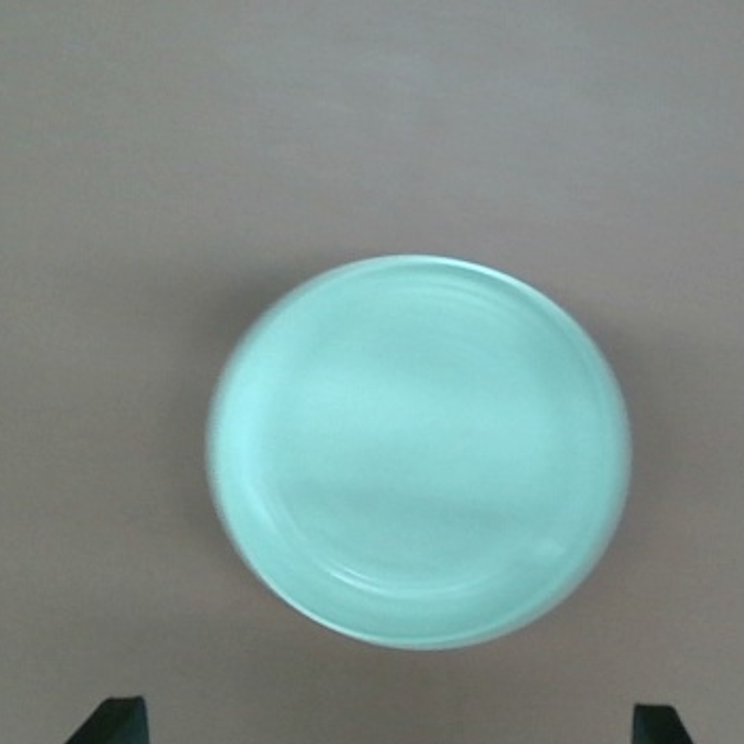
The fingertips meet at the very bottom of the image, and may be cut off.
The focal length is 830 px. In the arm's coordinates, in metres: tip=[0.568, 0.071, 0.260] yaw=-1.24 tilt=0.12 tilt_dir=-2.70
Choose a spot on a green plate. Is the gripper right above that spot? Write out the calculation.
Green plate: pixel (419, 453)
Going straight down, the gripper lands at: (417, 420)
Offset right in the image ≈ 0.001 m
Offset up in the image ≈ -0.018 m
Image right, in the arm's axes = (cos(yaw), sin(yaw)) = (cos(-1.24), sin(-1.24)) = (0.325, -0.946)
Image up, in the arm's axes = (-sin(yaw), cos(yaw)) = (0.946, 0.325)
Move = offset right × image right + offset up × image up = 0.001 × (0.325, -0.946) + (-0.018) × (0.946, 0.325) = (-0.017, -0.007) m
Goal = tip + move = (0.568, 0.071) + (-0.017, -0.007) = (0.551, 0.064) m
Distance to move = √((-0.017)² + (-0.007)²) = 0.018 m
Lined up (within 0.02 m)? 0.018 < 0.02, so yes
